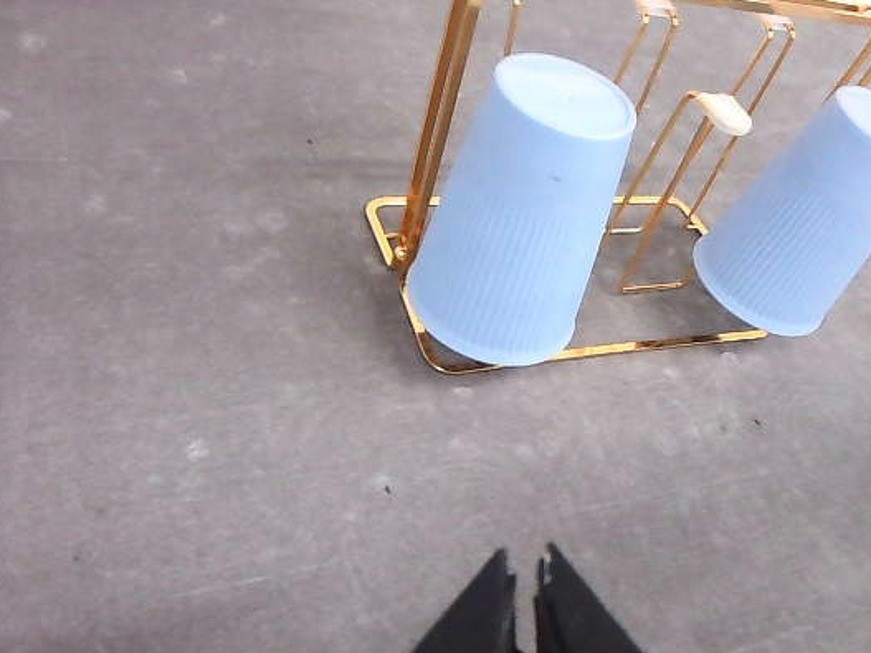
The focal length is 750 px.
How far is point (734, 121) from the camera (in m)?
0.321
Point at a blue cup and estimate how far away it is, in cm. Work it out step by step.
Location: (789, 245)
Edge pixels: (769, 166), (868, 255)
Apparent size = √((868 − 769)² + (255 − 166)²) = 133 px
Physical size ≈ 6.8 cm
Distance = focal length × physical size / apparent size = 750 × 6.8 / 133 = 38.3 cm
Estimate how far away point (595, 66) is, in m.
0.630
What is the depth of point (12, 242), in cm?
35.3
